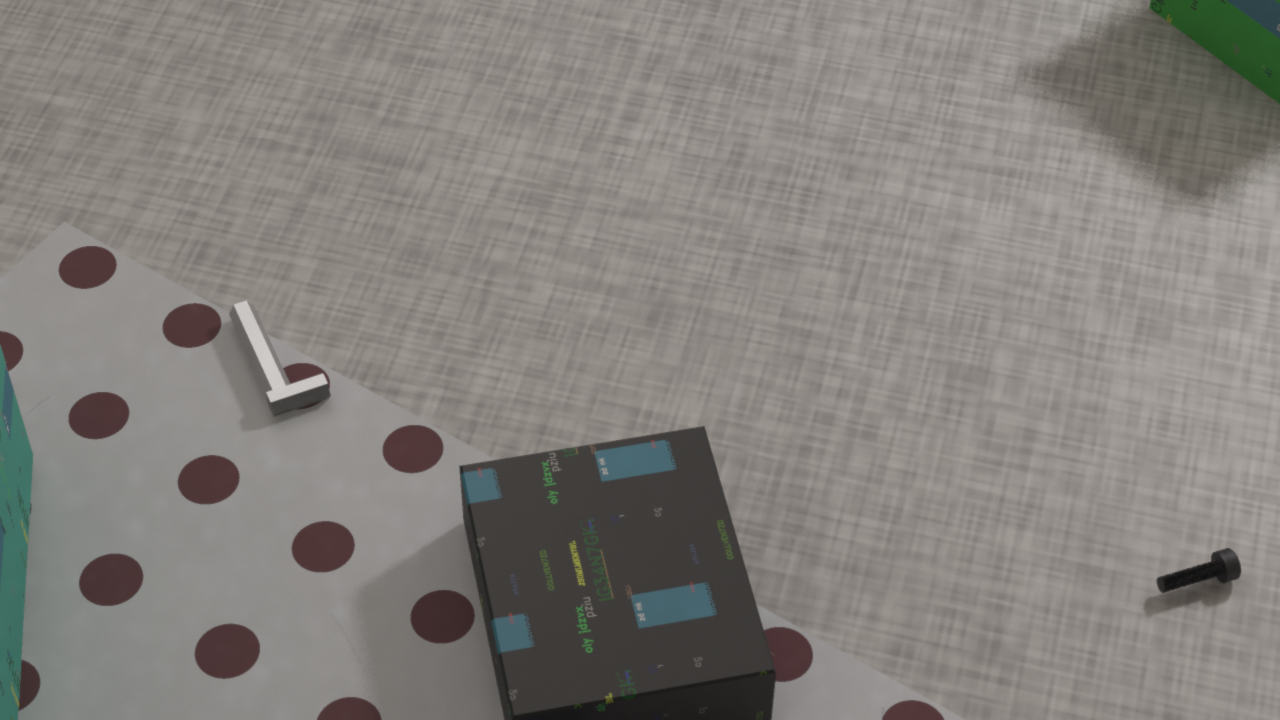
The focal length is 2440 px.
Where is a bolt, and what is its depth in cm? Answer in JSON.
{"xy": [1216, 567], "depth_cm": 70.7}
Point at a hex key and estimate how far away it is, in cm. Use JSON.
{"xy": [272, 367], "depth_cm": 74.9}
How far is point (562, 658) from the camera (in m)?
0.659
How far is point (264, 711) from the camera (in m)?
0.680
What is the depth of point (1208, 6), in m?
0.842
